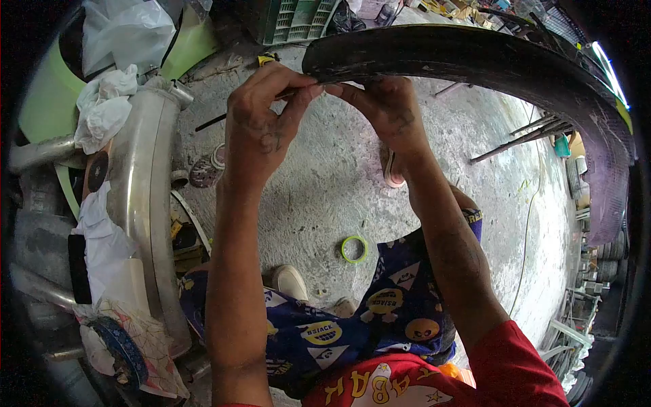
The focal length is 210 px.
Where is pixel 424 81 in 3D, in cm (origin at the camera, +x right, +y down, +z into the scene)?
(54.0, -70.3, 86.8)

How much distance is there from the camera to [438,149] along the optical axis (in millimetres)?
841

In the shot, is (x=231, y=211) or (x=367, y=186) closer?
(x=231, y=211)

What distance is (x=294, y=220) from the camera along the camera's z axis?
69.6cm

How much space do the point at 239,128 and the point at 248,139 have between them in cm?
1.3

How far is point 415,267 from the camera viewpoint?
1.111 ft

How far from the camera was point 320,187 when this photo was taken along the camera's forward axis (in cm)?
71.3

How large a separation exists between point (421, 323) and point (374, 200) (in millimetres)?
486

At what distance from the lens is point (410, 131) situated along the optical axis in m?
0.202

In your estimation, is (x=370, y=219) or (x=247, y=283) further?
(x=370, y=219)

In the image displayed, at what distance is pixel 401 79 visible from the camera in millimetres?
173

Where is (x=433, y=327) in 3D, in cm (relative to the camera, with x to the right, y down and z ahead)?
(21.4, 22.8, 32.4)

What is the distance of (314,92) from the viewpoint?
0.195 meters

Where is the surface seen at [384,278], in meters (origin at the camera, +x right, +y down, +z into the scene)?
(0.122, 0.137, 0.397)

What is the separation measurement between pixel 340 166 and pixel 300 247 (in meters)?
0.317

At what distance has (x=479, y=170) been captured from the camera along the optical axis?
0.896 metres

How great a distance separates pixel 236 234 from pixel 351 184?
22.91 inches

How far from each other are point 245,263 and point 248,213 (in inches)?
2.10

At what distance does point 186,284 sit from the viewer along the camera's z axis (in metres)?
0.247

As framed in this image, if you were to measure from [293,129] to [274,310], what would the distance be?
27.4 cm
